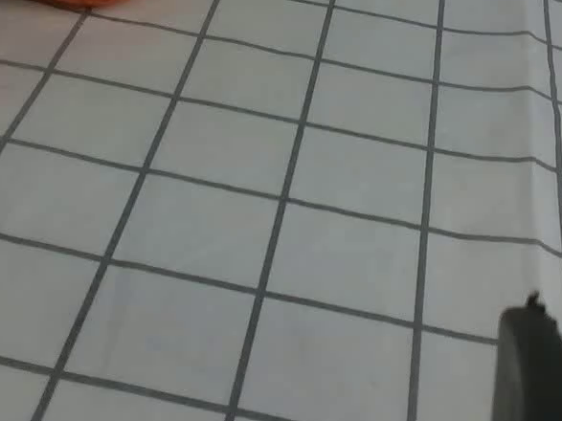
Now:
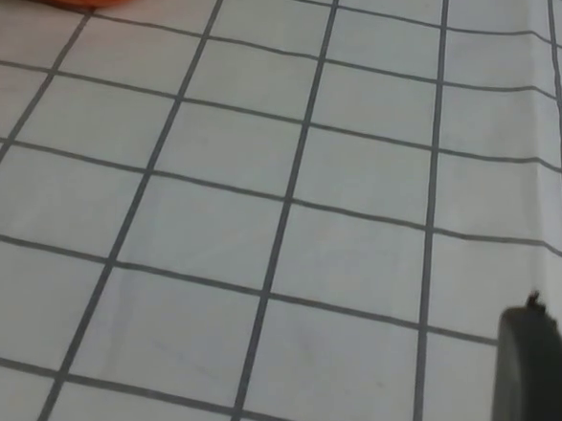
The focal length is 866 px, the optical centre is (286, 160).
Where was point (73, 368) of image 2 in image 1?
[68, 366]
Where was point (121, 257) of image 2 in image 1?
[116, 255]
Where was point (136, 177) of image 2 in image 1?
[132, 176]
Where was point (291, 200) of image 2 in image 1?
[287, 199]
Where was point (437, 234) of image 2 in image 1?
[431, 234]
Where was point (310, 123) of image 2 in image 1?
[306, 123]
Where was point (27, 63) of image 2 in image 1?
[24, 62]
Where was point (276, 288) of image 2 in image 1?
[271, 286]
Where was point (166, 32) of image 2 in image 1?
[162, 31]
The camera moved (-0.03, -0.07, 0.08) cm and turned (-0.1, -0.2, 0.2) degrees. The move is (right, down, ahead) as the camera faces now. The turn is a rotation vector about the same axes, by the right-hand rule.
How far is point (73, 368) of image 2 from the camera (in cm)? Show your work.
In image 1: (68, 366)
Lens distortion: small
Corrected for the turn = (68, 366) rotated by (0.1, 0.2, -0.2) degrees = (72, 365)
Parallax in y = 365 - 368 = -3 px, too small to triangulate
Depth ≈ 24.2 cm
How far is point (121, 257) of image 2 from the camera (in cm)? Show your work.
In image 1: (116, 255)
Lens distortion: small
Corrected for the turn = (116, 255) rotated by (0.1, 0.2, -0.2) degrees = (119, 254)
Parallax in y = 254 - 257 = -3 px, too small to triangulate
Depth ≈ 27.1 cm
